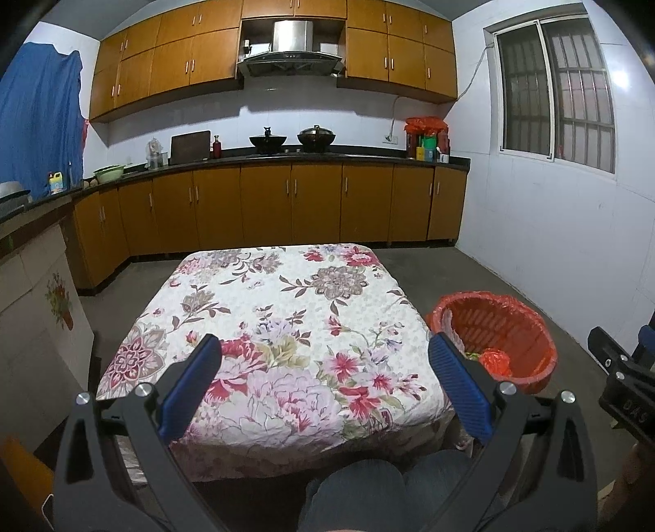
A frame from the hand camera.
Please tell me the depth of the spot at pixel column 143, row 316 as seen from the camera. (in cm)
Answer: The spot at pixel column 143, row 316 sits about 40.1 cm away.
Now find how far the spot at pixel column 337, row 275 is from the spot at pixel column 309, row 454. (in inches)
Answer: Around 16.0 in, point to point.
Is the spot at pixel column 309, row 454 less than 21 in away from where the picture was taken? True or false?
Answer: True.
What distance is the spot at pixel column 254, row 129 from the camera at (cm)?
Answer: Its depth is about 201.6 cm.
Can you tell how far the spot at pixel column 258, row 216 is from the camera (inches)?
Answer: Around 72.4 in.
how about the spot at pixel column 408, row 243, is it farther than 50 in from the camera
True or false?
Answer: True.
